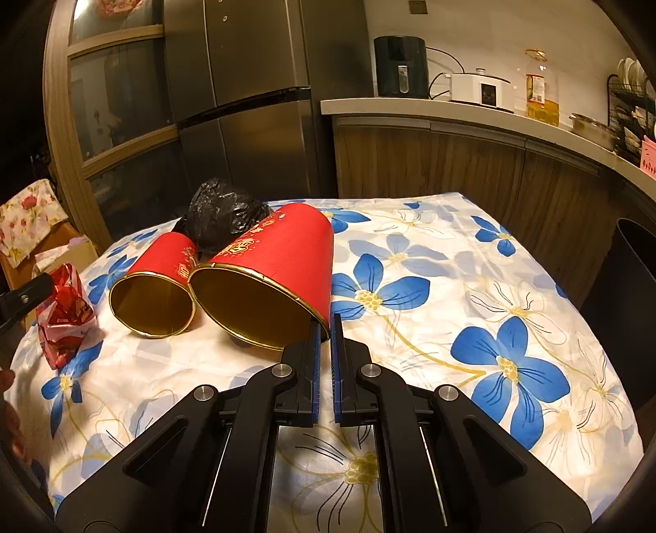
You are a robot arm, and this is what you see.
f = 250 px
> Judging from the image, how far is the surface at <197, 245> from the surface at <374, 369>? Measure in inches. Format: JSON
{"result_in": 8.2}
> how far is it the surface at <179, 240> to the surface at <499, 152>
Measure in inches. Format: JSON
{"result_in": 30.3}
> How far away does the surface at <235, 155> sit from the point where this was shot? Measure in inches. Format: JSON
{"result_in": 32.3}
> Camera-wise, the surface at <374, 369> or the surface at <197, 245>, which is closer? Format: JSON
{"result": "surface at <374, 369>"}
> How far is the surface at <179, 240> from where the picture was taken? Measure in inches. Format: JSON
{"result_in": 8.0}
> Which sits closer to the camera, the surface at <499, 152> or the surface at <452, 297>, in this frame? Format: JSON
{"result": "surface at <452, 297>"}
